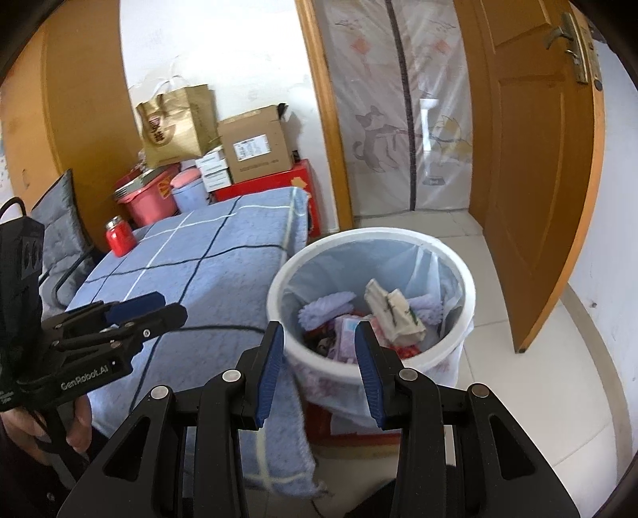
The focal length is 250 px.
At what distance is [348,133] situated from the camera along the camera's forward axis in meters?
1.163

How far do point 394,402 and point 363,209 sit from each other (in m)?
1.474

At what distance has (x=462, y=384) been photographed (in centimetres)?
59.5

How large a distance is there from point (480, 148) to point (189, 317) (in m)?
1.449

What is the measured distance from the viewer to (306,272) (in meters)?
0.353

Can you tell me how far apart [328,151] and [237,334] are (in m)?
0.940

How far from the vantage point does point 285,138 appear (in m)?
0.837

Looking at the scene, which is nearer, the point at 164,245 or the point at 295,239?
the point at 295,239

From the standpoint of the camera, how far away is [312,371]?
210 mm

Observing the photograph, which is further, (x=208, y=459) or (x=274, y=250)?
(x=274, y=250)

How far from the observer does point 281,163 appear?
87.8cm

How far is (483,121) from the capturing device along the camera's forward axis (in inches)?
34.14

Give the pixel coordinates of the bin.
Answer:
(375,235)

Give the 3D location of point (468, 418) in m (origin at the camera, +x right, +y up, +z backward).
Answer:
(0.049, -0.048, -0.057)

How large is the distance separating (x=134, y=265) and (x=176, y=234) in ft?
0.433

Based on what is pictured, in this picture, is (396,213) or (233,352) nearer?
(233,352)

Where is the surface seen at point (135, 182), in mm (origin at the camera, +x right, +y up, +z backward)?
(-757, 358, -770)

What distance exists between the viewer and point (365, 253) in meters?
0.376
